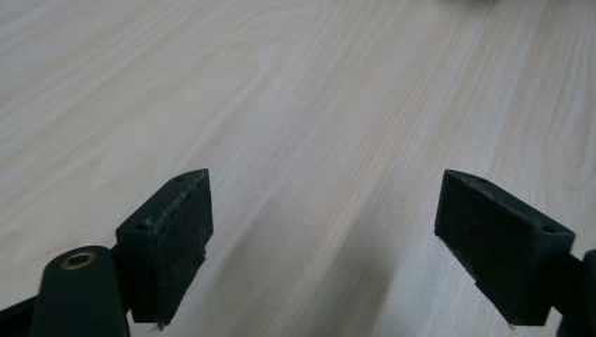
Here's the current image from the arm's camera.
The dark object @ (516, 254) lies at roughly 82 millimetres from the camera.
